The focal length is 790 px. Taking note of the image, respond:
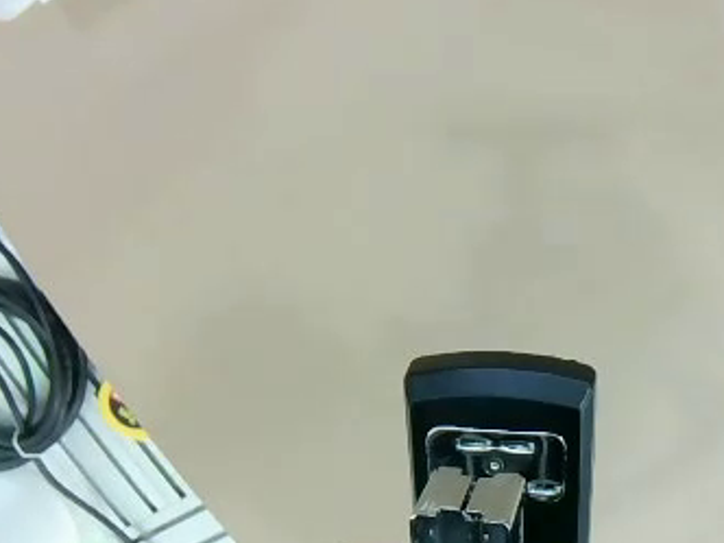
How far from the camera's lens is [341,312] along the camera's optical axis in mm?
413

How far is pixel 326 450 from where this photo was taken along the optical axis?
440mm

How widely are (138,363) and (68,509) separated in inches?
9.66

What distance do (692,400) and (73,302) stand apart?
1.154 ft

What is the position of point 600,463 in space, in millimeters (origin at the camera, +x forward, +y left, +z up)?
(438, -138, -111)

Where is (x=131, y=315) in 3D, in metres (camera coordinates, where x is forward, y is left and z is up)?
(0.417, 0.124, -0.021)

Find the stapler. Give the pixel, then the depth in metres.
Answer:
[496,463], 0.122 metres

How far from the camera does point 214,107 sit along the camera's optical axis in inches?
15.00

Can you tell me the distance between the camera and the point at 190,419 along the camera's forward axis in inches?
17.15

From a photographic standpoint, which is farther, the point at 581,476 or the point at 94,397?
the point at 94,397

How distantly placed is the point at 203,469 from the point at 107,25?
24.9 centimetres

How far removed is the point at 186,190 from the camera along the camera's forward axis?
1.295 ft

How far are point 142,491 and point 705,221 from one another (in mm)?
464

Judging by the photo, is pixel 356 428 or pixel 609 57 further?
pixel 356 428

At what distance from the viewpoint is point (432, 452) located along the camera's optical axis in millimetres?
126

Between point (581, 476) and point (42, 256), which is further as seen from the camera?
point (42, 256)

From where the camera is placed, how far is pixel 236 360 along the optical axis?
1.391 ft

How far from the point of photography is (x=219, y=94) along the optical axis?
0.379 metres
